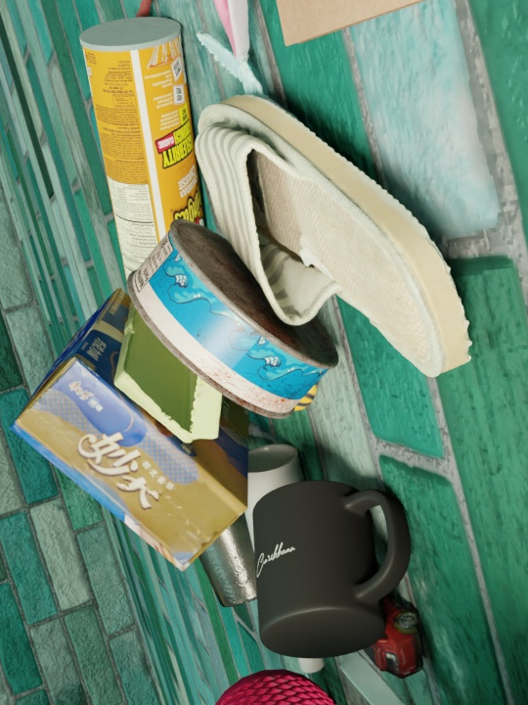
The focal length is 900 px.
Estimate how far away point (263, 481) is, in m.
0.707
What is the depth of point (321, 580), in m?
0.525
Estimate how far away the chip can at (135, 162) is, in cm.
71.8
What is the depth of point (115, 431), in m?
0.644
